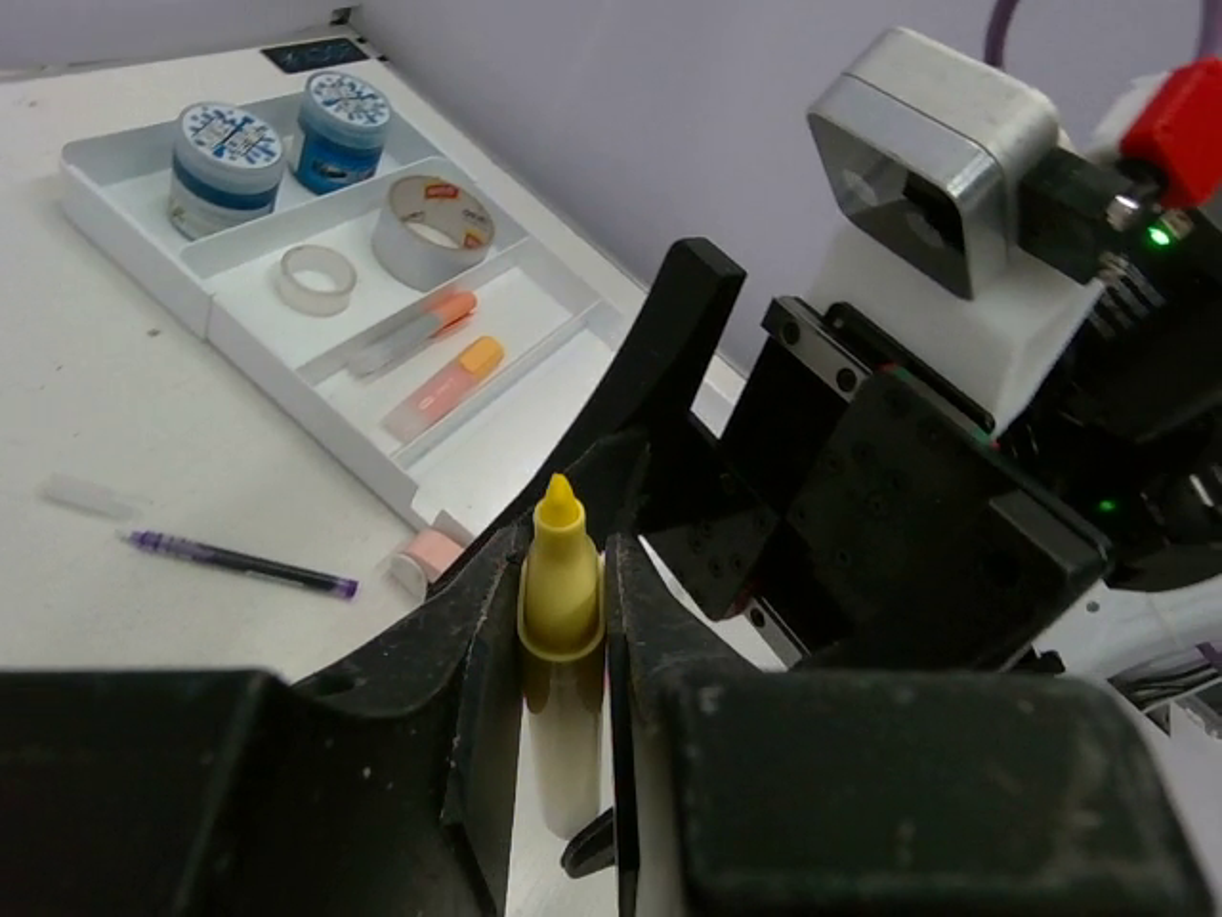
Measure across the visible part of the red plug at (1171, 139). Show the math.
True span ≈ 2.1 cm
Edge pixels: (1171, 75), (1171, 207)
Span in pixels = 207 - 75 = 132 px
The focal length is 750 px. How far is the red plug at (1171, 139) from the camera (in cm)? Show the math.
Distance from the camera = focal length × true span / span in pixels = 750 × 2.1 / 132 = 11.9 cm
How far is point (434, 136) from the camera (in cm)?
71.0
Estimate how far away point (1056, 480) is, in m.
0.221
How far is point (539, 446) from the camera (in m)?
0.547
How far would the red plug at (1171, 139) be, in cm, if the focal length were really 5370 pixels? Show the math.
Distance from the camera = focal length × true span / span in pixels = 5370 × 2.1 / 132 = 85.4 cm
